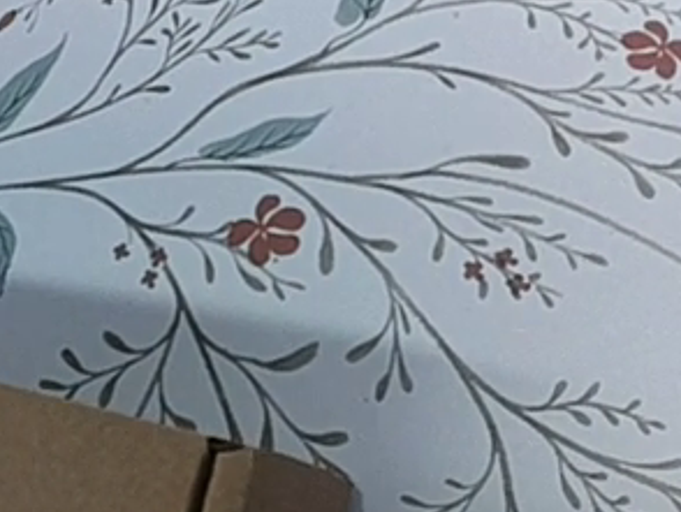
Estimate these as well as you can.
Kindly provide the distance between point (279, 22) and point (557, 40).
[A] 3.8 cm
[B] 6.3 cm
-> B
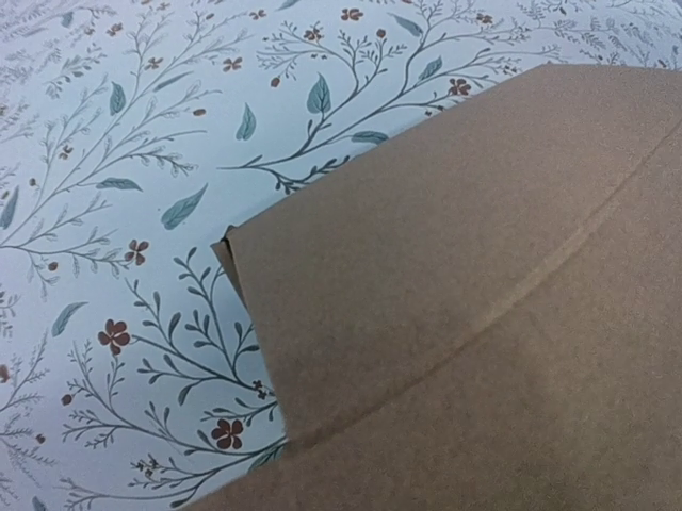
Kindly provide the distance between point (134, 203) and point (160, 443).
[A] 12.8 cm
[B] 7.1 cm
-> A
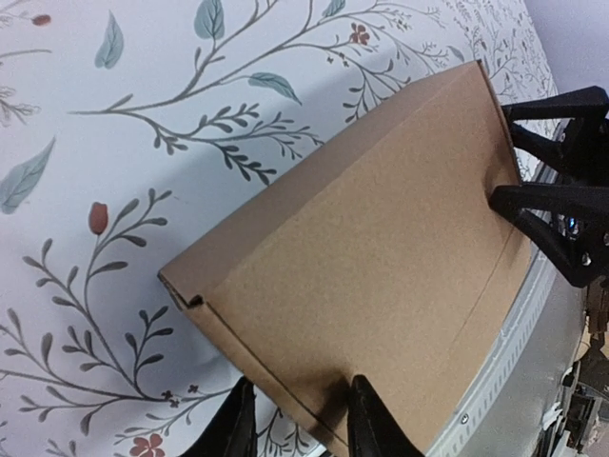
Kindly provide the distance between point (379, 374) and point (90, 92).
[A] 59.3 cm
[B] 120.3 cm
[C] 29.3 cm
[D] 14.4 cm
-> D
